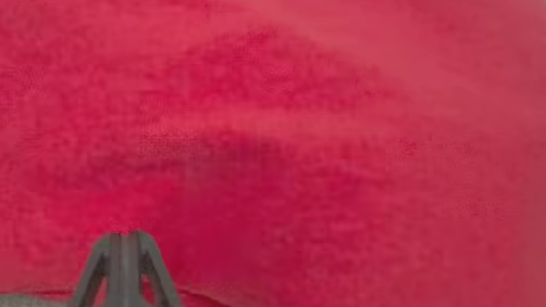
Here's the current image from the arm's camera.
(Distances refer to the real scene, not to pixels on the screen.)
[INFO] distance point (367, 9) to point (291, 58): 0.035 m
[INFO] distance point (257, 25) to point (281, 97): 0.022 m
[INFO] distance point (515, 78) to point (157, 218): 0.102 m
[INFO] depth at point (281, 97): 0.134 m
